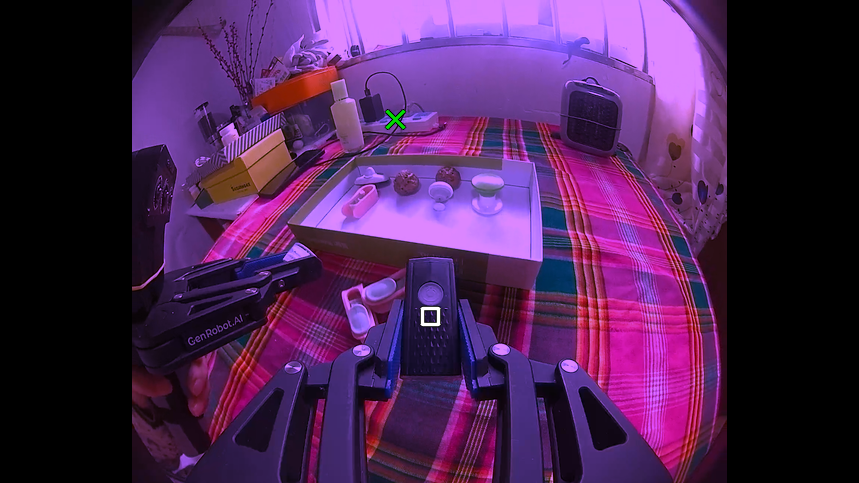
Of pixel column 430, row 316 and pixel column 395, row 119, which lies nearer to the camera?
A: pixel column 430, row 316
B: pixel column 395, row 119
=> A
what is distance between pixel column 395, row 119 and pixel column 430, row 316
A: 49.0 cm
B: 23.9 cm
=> A
